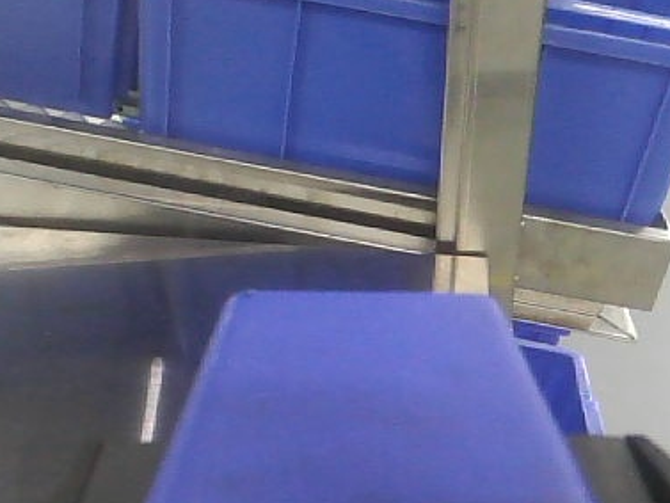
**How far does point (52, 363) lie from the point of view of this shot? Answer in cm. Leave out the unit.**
54.5

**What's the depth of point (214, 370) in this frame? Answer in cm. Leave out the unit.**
10.1

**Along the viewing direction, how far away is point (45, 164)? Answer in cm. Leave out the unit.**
73.6

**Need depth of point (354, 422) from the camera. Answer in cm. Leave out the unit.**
9.0

